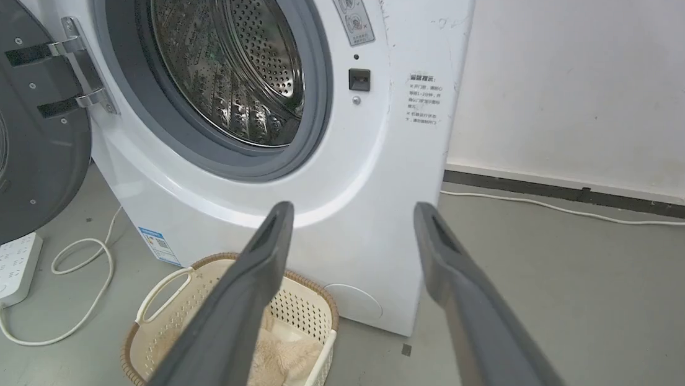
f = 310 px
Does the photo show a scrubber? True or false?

false

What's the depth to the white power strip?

70.2 centimetres

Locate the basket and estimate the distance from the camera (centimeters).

(303, 301), 54.0 centimetres

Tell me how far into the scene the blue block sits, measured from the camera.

no blue block in this image

